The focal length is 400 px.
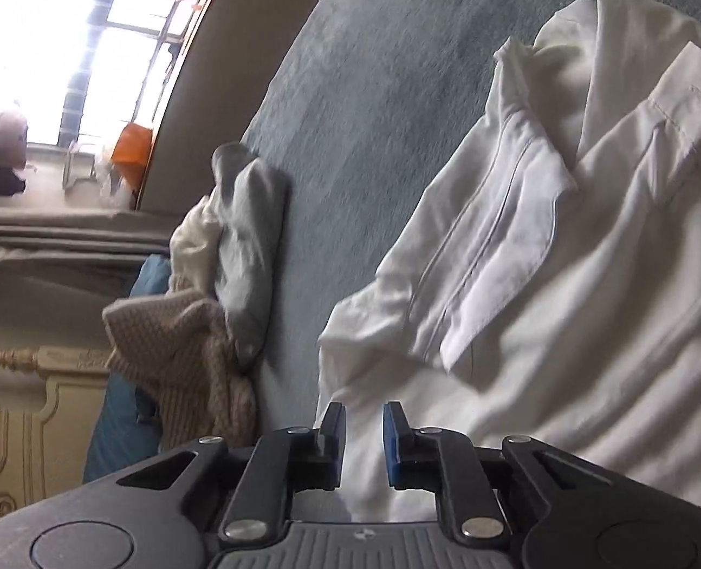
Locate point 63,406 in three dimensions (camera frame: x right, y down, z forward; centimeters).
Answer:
(-104.4, 41.3, 114.7)

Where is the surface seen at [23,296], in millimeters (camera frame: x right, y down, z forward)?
(-1369, 16, 1287)

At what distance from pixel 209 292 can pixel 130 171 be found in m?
1.149

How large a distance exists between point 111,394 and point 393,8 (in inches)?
38.38

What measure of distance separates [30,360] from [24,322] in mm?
199

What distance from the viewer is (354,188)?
0.404m

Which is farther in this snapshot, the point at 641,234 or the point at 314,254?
the point at 314,254

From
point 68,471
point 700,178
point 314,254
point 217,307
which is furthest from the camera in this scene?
point 68,471

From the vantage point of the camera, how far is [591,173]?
0.187m

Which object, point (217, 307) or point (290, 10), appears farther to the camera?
point (290, 10)

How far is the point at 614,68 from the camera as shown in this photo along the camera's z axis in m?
0.165

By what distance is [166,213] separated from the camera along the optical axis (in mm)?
1592

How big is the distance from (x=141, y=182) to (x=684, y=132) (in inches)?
67.82

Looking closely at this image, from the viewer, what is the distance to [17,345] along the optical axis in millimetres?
1180

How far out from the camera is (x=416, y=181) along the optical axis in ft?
1.073

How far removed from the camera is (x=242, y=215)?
0.556 meters

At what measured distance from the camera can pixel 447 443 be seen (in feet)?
0.279

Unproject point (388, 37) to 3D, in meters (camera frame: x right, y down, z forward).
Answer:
(0.039, -0.277, 0.390)

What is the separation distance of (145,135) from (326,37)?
4.098 feet

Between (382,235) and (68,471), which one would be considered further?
(68,471)

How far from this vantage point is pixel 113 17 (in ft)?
4.556

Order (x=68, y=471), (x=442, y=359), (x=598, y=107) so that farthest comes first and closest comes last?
(x=68, y=471) > (x=442, y=359) > (x=598, y=107)
